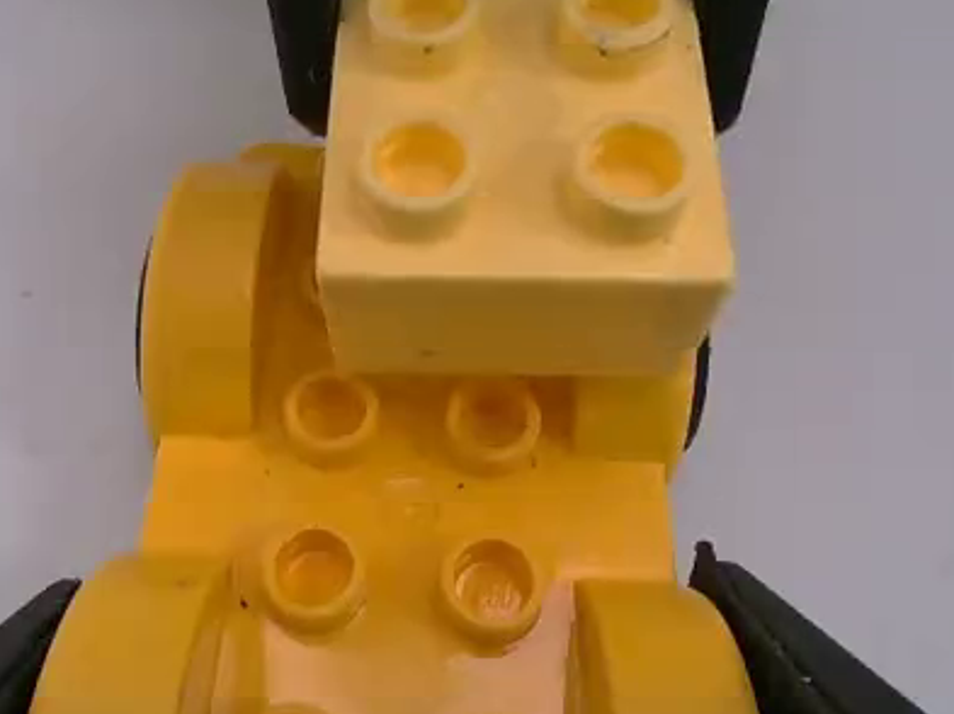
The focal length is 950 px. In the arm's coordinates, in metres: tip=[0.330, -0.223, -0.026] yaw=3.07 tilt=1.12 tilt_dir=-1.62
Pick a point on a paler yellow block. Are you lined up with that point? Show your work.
Paler yellow block: pixel (525, 222)
Going straight down, the gripper lands at: (392, 623)
Offset right in the image ~ 0.013 m
Offset up in the image ~ 0.017 m
Image right, in the arm's axes = (cos(yaw), sin(yaw)) = (cos(3.07), sin(3.07)) = (-0.997, 0.072)
Image up, in the arm's axes = (-sin(yaw), cos(yaw)) = (-0.072, -0.997)
Move = offset right * image right + offset up * image up = 0.013 * (-0.997, 0.072) + 0.017 * (-0.072, -0.997) = (-0.014, -0.016) m
Goal = tip + move = (0.330, -0.223) + (-0.014, -0.016) = (0.316, -0.239) m
Distance to move = sqrt((-0.014)**2 + (-0.016)**2) = 0.021 m
Lined up (within 0.02 m)? 0.021 >= 0.02, so no
